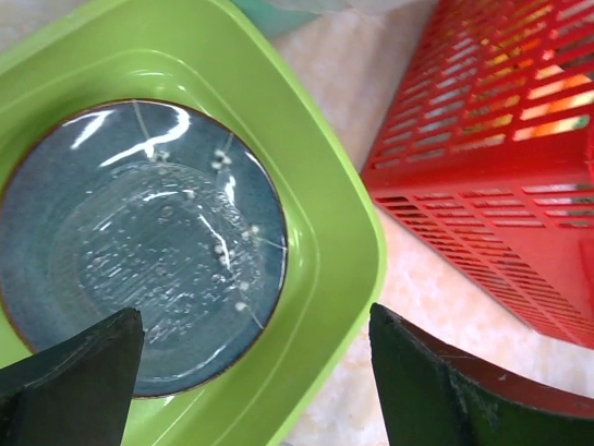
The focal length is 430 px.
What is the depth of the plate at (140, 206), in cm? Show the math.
Physical span ≈ 20.8 cm
Opposite edges: (8, 183), (276, 302)
Apparent span = sqrt((276 - 8)^2 + (302 - 183)^2) = 293 px
Depth = focal length * physical span / apparent span = 430 * 20.8 / 293 = 30.5 cm
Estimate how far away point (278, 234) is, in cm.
35.0
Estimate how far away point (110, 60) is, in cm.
28.7
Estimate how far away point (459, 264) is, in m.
0.467
